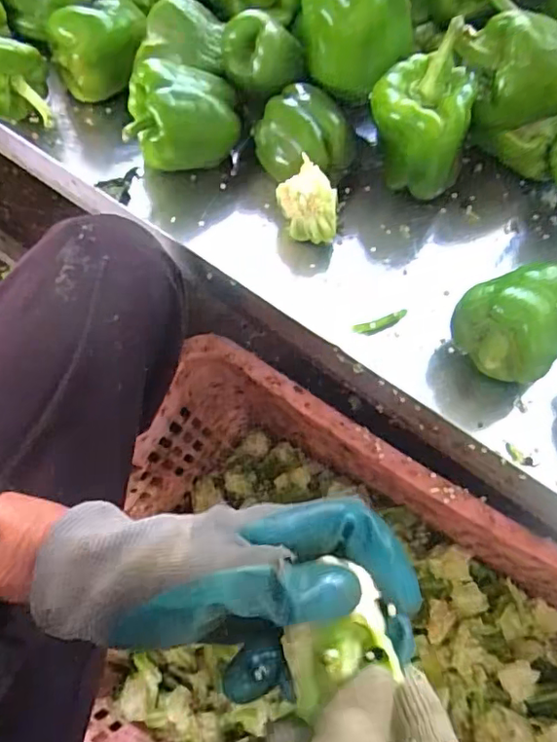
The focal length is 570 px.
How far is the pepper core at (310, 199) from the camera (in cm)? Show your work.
Opposite edges: (301, 155), (332, 242)
Real size ~ 7.2 cm
Size in pixels = sqrt((332 - 301)**2 + (242 - 155)**2) = 92 px
Distance = focal length * real size / size in pixels = 570 * 7.2 / 92 = 44.6 cm
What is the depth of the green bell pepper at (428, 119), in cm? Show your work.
Opposite edges: (461, 17), (419, 199)
Real size ~ 14.4 cm
Size in pixels = sqrt((461 - 419)**2 + (199 - 17)**2) = 187 px
Distance = focal length * real size / size in pixels = 570 * 14.4 / 187 = 43.9 cm
